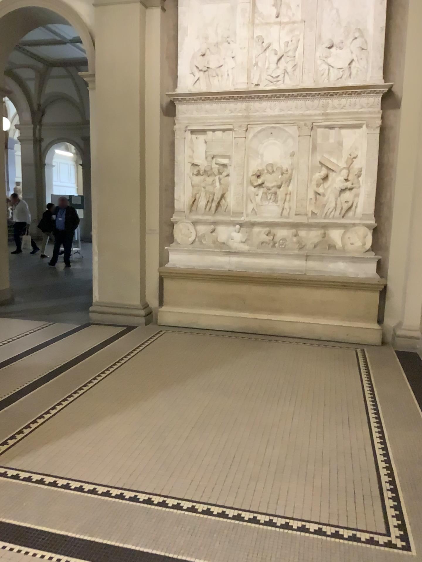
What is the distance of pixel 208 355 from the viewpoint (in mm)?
4844

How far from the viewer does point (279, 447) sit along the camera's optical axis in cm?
304

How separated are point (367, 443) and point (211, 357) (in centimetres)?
198

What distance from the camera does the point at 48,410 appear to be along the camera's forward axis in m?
3.47

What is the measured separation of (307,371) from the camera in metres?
4.45

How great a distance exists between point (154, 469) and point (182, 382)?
139cm

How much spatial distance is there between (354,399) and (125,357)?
2.19 m

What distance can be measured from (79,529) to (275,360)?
9.33ft

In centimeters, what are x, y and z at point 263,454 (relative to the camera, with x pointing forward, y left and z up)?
(295, -33, -110)

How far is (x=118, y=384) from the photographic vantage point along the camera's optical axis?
13.2 feet

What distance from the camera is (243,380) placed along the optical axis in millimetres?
4215

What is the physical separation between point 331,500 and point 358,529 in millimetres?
233

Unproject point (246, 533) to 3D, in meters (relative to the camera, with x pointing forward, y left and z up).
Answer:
(2.25, -0.16, -1.22)

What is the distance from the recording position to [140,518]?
7.65ft

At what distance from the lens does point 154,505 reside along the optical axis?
2436 millimetres

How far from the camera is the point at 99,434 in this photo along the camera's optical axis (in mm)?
3143

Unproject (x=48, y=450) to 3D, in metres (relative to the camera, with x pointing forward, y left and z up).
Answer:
(2.93, 1.02, -1.06)
